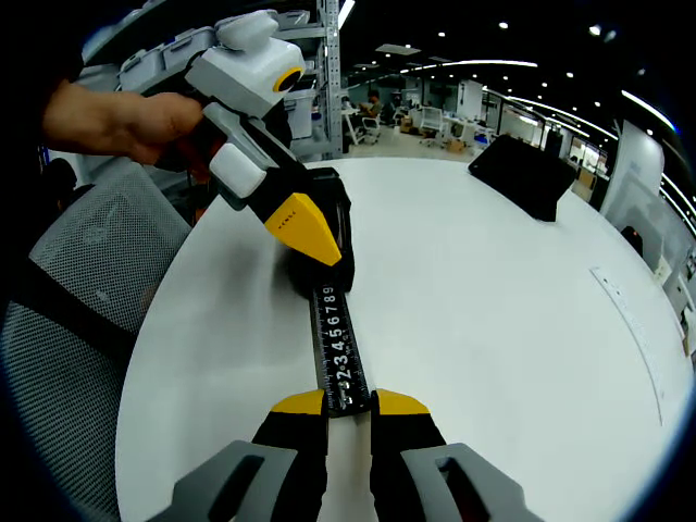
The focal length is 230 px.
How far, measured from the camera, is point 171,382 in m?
0.12

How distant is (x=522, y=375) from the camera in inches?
4.85

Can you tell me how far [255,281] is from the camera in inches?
7.80

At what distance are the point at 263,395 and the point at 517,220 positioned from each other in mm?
398

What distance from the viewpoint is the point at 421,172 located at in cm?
41.8

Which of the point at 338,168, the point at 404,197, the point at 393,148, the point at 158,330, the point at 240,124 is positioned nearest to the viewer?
the point at 240,124

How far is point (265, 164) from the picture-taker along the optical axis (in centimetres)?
11.5

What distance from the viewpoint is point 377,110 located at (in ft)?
9.60

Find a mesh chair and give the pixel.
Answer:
(82, 283)

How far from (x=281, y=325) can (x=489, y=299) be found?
0.18 metres

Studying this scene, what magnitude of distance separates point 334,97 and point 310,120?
23.4 cm

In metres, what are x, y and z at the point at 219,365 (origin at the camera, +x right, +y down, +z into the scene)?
(-0.093, 0.063, 0.135)

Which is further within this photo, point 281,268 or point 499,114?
point 499,114

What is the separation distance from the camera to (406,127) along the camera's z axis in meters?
3.70

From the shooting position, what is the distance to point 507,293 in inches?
7.18

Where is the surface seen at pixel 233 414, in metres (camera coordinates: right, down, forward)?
(-0.073, 0.086, 0.111)

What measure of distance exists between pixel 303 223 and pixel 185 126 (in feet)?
0.35

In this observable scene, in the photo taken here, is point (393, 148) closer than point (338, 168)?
No
